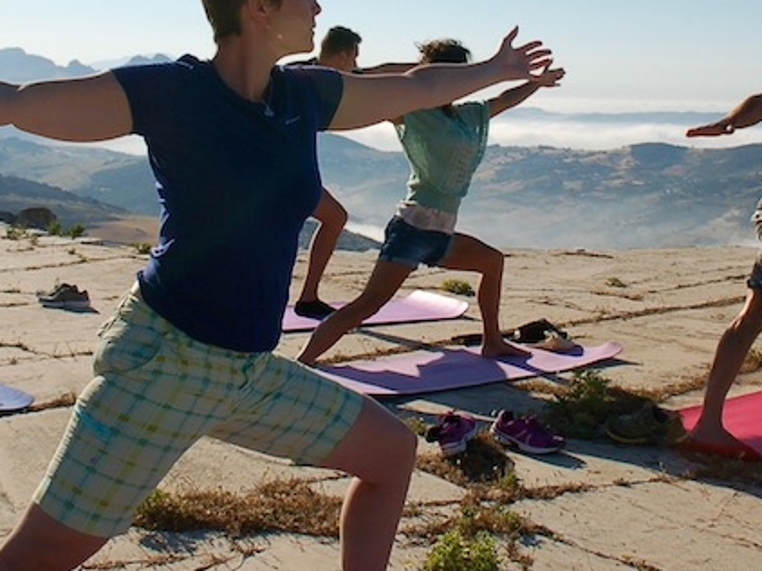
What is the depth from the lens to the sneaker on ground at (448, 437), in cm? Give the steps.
Edges: (473, 416), (440, 454)
Physical size parallel to the image plane ≈ 23.7 cm
Apparent size = √((473 − 440)² + (454 − 416)²) = 50 px
Focal length ≈ 1080 px
Depth = focal length × physical size / apparent size = 1080 × 23.7 / 50 = 511.9 cm
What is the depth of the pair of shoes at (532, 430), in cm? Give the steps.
Edges: (493, 420), (563, 448)
Physical size parallel to the image plane ≈ 37.2 cm
Apparent size = √((563 − 493)² + (448 − 420)²) = 75 px
Depth = focal length × physical size / apparent size = 1080 × 37.2 / 75 = 535.7 cm
